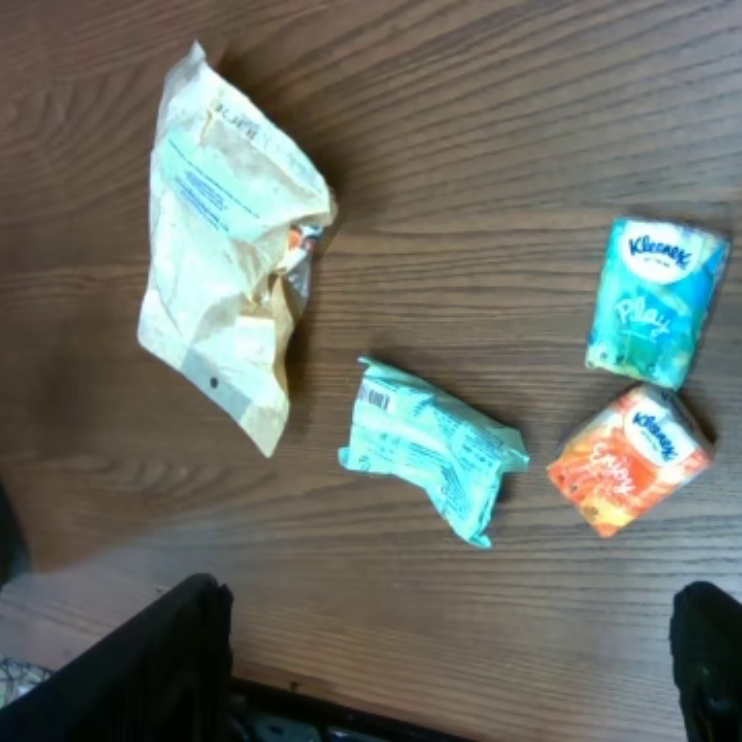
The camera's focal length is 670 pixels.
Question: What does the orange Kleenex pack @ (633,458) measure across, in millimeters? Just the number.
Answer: 55

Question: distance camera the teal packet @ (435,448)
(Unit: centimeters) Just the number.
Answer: 39.0

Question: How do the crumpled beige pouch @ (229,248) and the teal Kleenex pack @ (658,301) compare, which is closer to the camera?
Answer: teal Kleenex pack

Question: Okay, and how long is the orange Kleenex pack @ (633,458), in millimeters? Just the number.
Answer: 79

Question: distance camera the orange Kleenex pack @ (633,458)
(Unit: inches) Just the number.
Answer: 13.3

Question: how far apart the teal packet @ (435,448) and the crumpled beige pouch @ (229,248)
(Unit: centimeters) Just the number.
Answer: 16.1

